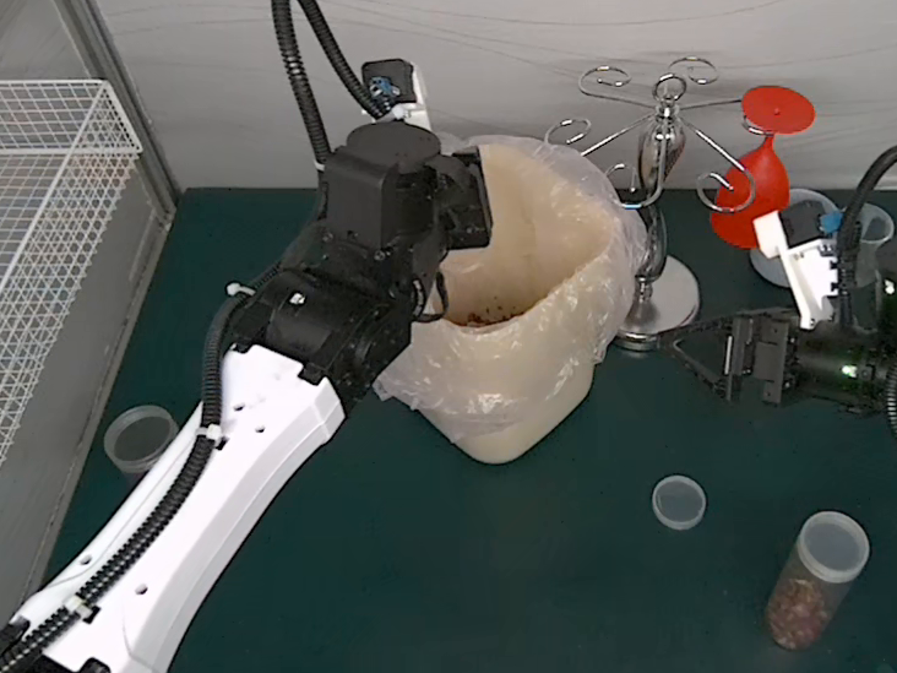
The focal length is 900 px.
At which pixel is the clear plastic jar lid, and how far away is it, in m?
(678, 503), 0.947 m
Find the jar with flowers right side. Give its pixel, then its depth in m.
(832, 547), 0.741 m
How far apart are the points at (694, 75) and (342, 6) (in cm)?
42.0
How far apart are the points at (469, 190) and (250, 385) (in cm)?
22.9
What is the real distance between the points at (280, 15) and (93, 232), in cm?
36.8
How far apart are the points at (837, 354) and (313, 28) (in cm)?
41.2
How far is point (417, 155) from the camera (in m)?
0.537
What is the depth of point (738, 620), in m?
0.867
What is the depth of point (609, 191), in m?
0.846
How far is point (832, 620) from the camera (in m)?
0.824
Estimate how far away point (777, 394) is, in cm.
62.3
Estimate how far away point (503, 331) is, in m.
0.766
